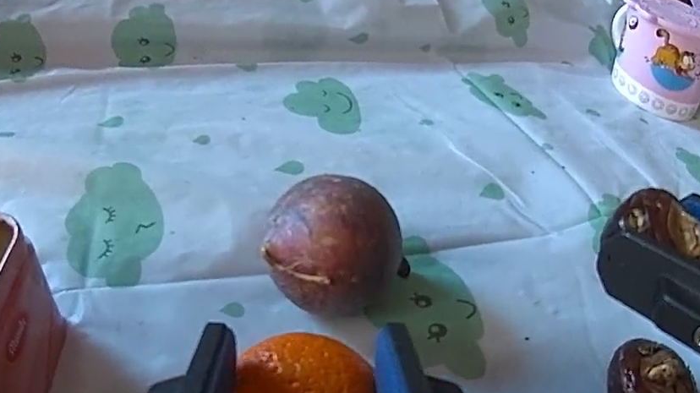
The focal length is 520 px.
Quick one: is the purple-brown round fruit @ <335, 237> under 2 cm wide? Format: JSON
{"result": false}
